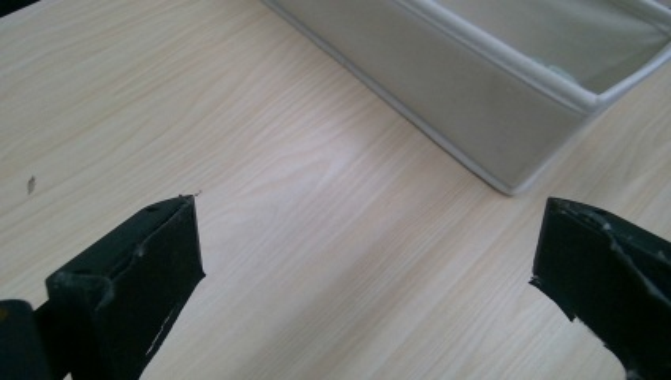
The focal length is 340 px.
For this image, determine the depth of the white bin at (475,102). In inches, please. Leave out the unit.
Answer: 9
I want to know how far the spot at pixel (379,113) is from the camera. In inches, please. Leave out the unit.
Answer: 12
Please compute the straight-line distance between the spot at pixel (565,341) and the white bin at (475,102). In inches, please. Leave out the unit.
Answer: 7
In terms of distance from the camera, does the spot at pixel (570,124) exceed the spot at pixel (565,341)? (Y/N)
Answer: N.
